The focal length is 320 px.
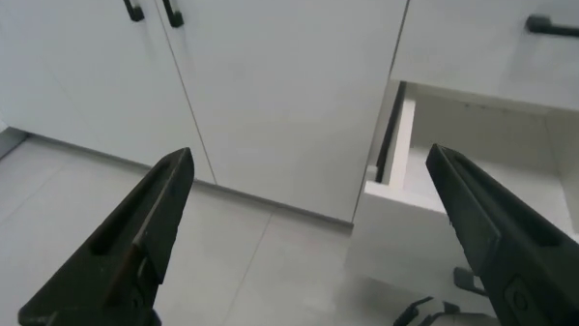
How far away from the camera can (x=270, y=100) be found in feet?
1.981

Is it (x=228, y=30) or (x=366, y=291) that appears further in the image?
(x=366, y=291)

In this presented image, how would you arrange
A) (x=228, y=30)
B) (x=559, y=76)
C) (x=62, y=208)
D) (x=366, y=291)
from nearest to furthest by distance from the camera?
(x=559, y=76)
(x=228, y=30)
(x=366, y=291)
(x=62, y=208)

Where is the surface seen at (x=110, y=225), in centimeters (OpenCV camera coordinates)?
(-4.7, 1.7, 8.4)

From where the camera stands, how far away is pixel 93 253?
0.253 ft

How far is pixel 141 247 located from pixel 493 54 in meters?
0.482

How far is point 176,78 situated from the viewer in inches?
25.29

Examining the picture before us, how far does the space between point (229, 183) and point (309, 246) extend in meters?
0.285

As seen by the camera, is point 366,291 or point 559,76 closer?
point 559,76

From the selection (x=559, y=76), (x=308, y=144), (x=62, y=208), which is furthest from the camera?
(x=62, y=208)

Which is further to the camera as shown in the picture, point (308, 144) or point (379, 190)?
point (308, 144)

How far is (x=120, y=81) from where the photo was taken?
70.7 centimetres

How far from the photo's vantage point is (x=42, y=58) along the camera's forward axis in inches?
29.11

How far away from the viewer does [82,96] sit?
79.6cm

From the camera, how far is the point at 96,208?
0.992m

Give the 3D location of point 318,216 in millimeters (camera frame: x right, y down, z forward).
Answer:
(84, 157, 945)

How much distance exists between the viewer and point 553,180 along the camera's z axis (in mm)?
570

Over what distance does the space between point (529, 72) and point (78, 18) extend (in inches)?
29.96

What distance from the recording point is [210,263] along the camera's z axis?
87.3 centimetres

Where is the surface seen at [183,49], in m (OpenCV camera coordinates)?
(-0.194, -0.206, 0.584)

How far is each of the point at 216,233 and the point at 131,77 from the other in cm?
47.5

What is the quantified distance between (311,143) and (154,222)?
57.4 centimetres

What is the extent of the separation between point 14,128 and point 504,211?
1.490m
